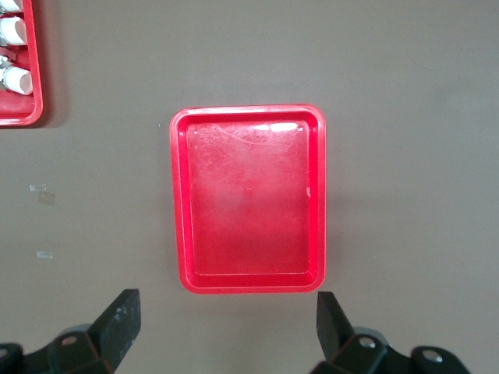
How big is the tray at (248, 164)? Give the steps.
Physical size ≈ 32.9 cm
Edge pixels: (247, 106), (251, 291)
Size in pixels = √((251 - 247)² + (291 - 106)²) = 185 px
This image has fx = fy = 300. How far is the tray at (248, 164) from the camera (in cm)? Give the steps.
Depth = focal length · physical size / size in pixels = 300 · 32.9 / 185 = 53.4 cm
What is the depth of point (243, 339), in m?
0.59
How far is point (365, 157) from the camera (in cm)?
53.8
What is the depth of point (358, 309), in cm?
57.8
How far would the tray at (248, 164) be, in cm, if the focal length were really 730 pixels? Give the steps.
Depth = focal length · physical size / size in pixels = 730 · 32.9 / 185 = 129.8 cm
